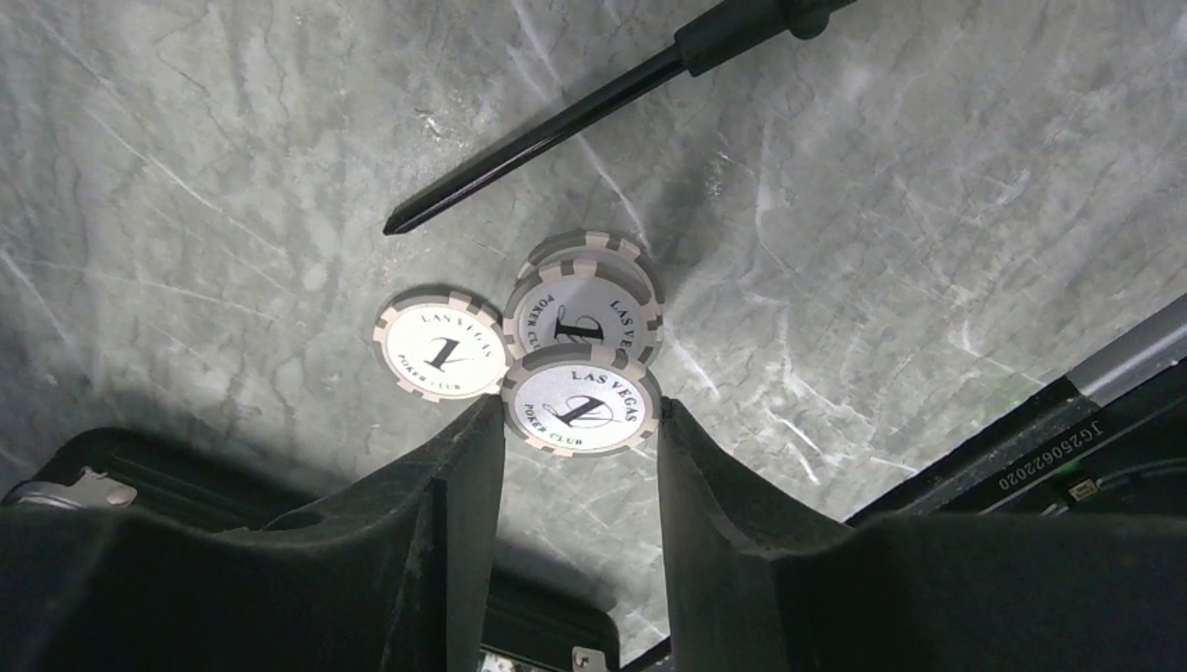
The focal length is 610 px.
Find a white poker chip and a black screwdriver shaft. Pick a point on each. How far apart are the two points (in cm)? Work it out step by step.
White poker chip: at (583, 398), depth ≈ 13.6 cm
Black screwdriver shaft: at (661, 66), depth ≈ 11.8 cm
Difference in the image plane ≈ 6.8 cm
Depth difference = 13.6 - 11.8 = 1.8 cm
Distance = √(difference in the image plane² + depth difference²) = √(6.8² + 1.8²) = 7.0 cm
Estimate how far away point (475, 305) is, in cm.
16.3
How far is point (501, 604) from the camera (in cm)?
22.8
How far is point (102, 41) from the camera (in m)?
0.13
